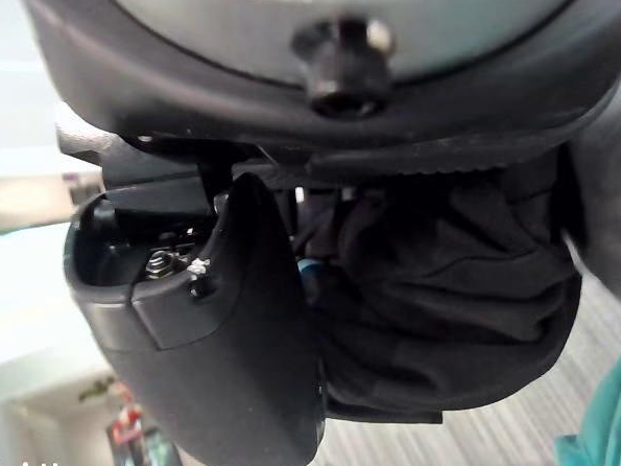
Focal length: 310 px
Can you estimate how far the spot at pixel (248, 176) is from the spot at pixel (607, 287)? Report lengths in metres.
approximately 0.100 metres
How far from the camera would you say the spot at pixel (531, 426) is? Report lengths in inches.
approximately 26.1 inches
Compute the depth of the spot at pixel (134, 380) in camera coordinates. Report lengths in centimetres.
approximately 6.5 centimetres
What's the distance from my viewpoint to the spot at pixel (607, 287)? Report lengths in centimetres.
approximately 8.4 centimetres
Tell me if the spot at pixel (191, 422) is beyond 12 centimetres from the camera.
no
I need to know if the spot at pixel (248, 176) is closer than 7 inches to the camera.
yes
